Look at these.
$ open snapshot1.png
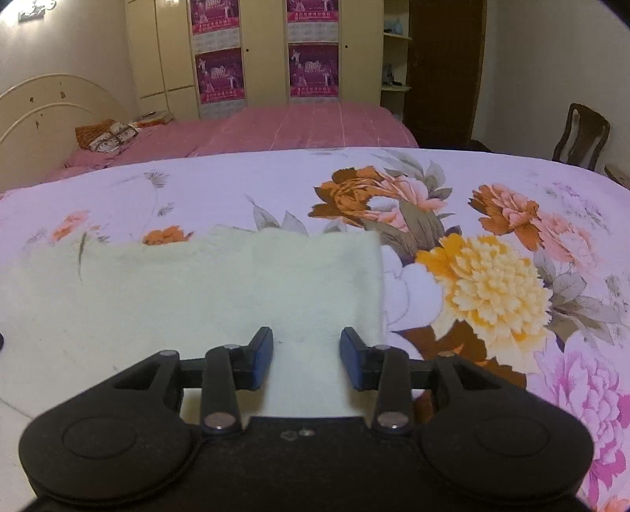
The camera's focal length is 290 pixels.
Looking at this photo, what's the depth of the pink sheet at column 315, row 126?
About 132.1 cm.
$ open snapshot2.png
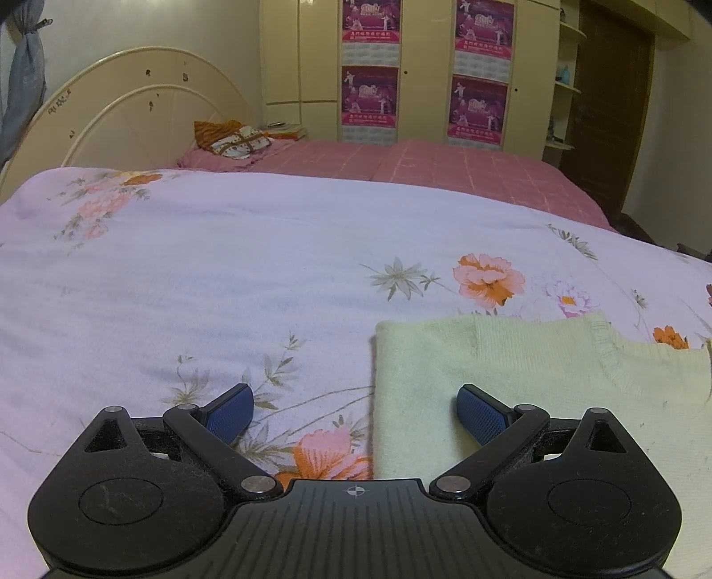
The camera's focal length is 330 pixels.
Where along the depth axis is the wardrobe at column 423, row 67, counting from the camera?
About 174.5 cm.
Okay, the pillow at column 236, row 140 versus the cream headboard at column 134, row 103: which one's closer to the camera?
The cream headboard.
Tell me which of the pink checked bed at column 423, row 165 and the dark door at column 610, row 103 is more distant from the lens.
The dark door.
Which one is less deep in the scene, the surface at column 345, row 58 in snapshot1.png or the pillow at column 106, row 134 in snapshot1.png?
The pillow at column 106, row 134 in snapshot1.png.
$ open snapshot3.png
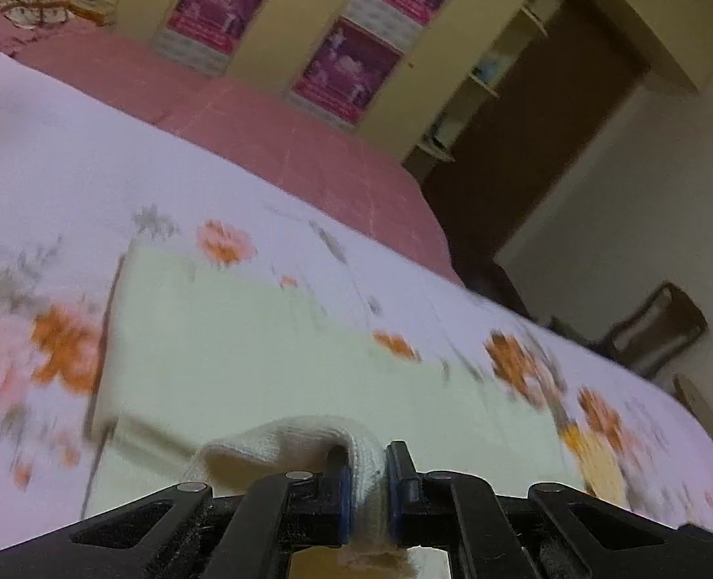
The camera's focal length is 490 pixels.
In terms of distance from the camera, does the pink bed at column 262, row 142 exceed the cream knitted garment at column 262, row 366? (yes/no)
Yes.
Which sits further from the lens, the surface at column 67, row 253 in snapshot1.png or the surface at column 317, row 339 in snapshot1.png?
The surface at column 67, row 253 in snapshot1.png.
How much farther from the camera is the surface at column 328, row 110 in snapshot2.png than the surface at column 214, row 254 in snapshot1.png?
181.4 cm.
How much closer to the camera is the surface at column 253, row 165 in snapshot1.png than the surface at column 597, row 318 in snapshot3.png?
235.7 cm.
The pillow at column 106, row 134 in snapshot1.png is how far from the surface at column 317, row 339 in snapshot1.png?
About 198.0 cm.
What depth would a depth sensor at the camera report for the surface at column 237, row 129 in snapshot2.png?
About 147.6 cm.
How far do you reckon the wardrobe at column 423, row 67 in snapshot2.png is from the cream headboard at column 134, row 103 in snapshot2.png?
About 176.0 cm.
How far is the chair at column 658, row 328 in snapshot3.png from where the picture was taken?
About 219.9 cm.
